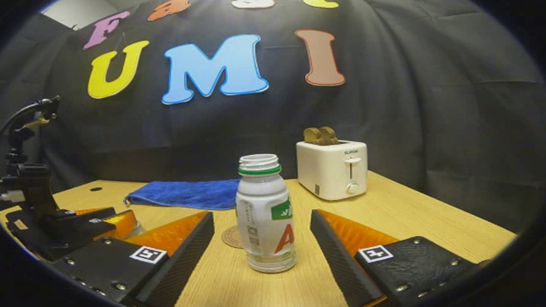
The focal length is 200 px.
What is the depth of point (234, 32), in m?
0.612
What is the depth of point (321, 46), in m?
0.594
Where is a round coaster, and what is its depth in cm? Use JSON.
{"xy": [232, 239], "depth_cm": 31.3}
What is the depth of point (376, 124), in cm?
62.4
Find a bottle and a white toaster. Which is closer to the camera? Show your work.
Bottle: pixel (265, 211), depth ≈ 19.5 cm
White toaster: pixel (330, 164), depth ≈ 39.7 cm
Compare the depths: 19.5 < 39.7
Closer to the camera: bottle
